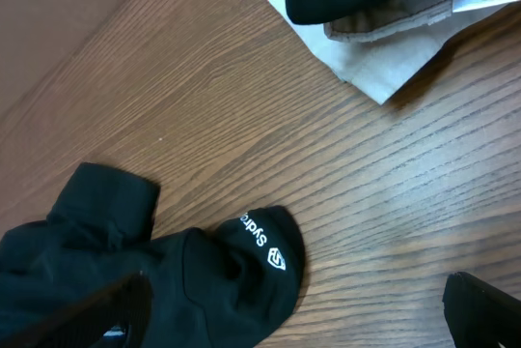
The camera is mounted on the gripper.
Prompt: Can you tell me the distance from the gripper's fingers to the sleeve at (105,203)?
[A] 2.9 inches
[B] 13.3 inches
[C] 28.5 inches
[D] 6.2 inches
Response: B

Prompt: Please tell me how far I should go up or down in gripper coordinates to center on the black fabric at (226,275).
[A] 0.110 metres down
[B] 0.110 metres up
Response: A

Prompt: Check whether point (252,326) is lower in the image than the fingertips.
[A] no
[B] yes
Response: B

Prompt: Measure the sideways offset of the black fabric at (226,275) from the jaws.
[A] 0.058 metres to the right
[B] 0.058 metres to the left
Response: B

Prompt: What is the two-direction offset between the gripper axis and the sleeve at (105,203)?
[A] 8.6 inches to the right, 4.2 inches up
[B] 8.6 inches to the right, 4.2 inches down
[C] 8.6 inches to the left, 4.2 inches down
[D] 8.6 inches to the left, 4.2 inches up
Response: C

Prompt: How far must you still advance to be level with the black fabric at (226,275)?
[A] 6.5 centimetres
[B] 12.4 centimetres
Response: B

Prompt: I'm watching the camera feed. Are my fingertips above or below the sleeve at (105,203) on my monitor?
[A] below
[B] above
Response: A

